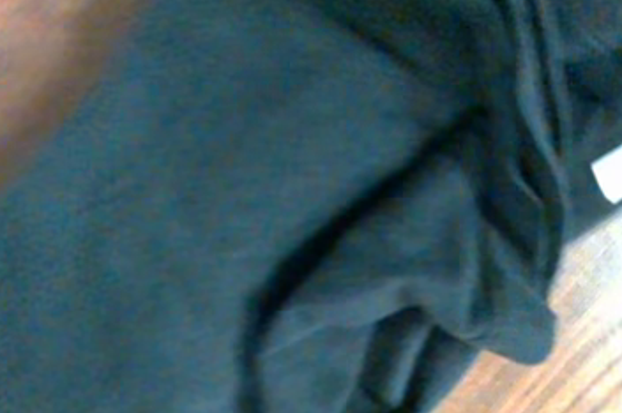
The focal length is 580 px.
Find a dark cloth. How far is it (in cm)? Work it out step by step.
Location: (223, 297)
Edge pixels: (127, 45), (486, 349)
Size in pixels = sqrt((486 - 127)^2 + (349 - 45)^2) = 470 px
Real size ≈ 14.8 cm
Distance from the camera = focal length * real size / size in pixels = 580 * 14.8 / 470 = 18.3 cm
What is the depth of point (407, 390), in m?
0.219
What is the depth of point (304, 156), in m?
0.180
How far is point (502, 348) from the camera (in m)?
0.199
